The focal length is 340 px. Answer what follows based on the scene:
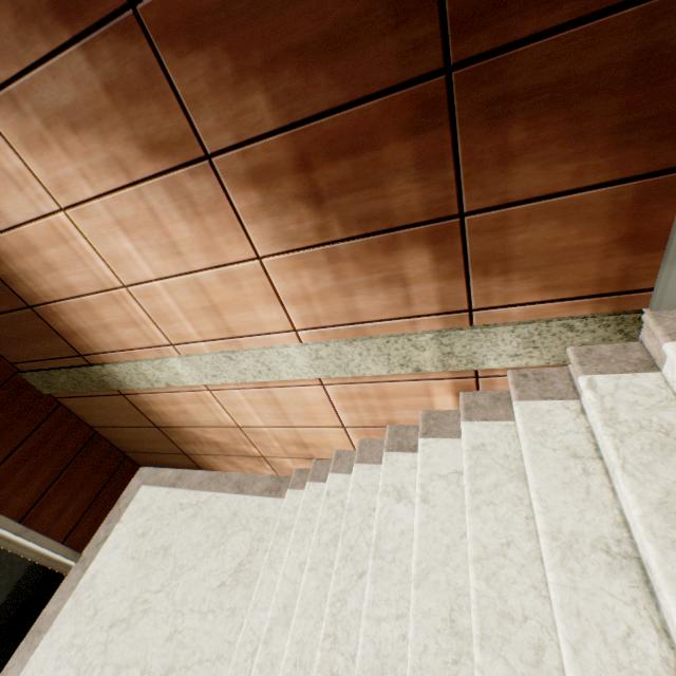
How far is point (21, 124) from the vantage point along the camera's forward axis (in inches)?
61.5

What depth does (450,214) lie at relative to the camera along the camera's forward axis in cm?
142

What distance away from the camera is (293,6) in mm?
1095

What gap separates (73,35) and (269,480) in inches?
136

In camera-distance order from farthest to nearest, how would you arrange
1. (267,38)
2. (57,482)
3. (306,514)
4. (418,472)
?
(57,482) > (306,514) > (418,472) > (267,38)

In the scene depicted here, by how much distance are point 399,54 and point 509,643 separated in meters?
2.09

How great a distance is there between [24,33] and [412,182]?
1615 mm

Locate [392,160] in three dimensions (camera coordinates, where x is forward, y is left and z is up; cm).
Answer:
(133, -21, 70)

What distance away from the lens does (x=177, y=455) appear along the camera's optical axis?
376cm

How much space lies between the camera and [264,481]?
3.52 meters

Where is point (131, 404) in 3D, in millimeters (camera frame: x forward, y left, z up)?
(3178, 1941, -621)

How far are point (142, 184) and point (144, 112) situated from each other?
329mm

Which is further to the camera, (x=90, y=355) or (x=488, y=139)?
(x=90, y=355)

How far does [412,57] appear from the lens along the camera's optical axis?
3.66 ft

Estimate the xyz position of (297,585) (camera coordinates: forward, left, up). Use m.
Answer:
(2.37, 0.29, -1.74)

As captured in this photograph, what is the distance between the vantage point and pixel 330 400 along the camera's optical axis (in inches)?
97.3

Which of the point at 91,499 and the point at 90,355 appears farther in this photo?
the point at 91,499

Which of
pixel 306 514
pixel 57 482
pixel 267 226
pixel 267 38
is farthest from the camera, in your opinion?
pixel 57 482

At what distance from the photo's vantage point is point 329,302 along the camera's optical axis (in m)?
1.87

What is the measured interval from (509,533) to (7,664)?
4.36 m

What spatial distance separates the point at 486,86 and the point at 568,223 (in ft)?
2.01

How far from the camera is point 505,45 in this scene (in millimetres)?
1050

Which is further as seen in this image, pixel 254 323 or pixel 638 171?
pixel 254 323
